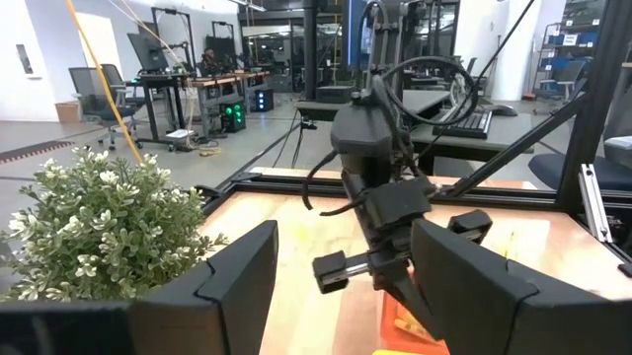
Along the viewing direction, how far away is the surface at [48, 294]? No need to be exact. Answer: The camera is 24cm from the surface at [48, 294].
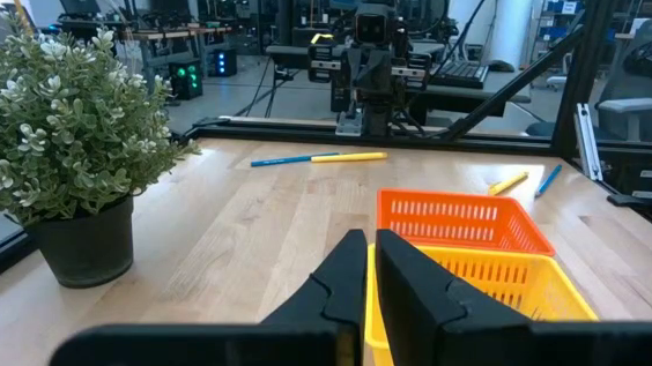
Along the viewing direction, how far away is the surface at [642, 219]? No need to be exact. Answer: The camera is 49cm from the surface at [642, 219].
